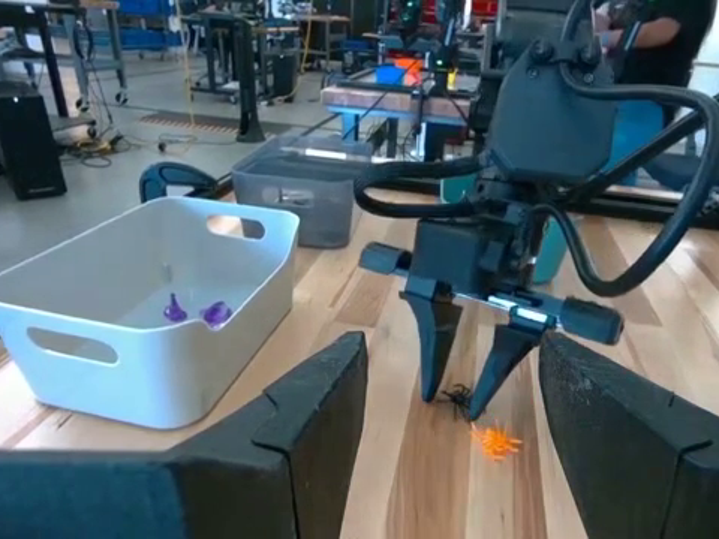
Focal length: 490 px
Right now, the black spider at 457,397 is 255 mm from the gripper tips.
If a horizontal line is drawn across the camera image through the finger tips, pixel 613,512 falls below it.
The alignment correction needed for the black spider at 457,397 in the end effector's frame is 21 mm to the right and 150 mm down.
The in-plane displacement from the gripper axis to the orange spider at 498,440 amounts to 45 mm to the right and 158 mm down.
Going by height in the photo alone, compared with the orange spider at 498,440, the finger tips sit higher.
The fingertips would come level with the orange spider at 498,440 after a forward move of 167 mm.
